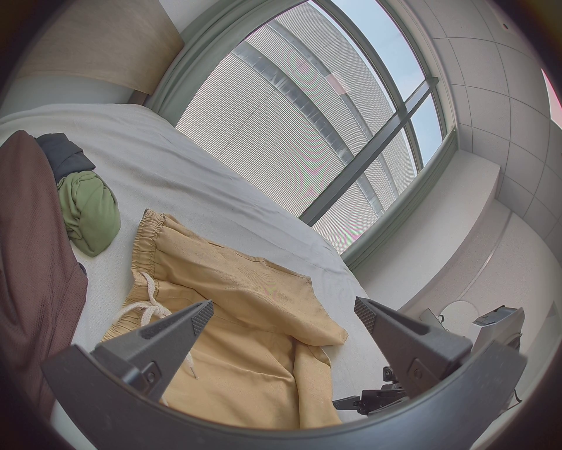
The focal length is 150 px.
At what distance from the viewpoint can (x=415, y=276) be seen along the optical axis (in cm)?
135.6

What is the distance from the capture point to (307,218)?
4.846 feet

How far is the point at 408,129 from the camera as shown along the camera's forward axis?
3.993 ft

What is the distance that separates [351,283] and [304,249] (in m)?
0.463

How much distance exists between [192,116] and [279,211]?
92.8 cm

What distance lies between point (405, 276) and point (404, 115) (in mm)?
1806

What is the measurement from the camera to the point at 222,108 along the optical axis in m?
0.862

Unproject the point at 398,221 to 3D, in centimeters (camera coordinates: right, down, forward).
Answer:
(151.7, -4.2, 165.5)

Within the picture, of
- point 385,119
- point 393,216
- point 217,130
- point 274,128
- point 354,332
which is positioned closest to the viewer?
point 354,332

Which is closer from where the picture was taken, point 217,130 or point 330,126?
point 217,130

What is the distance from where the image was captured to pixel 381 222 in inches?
63.04

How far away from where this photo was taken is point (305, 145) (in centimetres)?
117.4

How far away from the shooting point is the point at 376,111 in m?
1.129

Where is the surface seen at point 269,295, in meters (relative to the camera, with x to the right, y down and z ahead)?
(-0.022, 0.133, 0.272)

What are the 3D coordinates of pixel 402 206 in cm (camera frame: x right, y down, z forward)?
(148.6, -23.4, 154.3)

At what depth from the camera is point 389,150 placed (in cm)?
129.9

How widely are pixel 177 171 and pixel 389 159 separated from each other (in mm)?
1855

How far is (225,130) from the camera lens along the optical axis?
0.953 m

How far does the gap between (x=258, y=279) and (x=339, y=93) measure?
4.940 feet

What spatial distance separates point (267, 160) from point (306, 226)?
0.645 meters

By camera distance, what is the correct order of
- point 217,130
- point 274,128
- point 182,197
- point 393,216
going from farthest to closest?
point 393,216, point 274,128, point 217,130, point 182,197

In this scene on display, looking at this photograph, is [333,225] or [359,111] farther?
[333,225]

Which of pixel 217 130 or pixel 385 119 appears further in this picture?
pixel 385 119
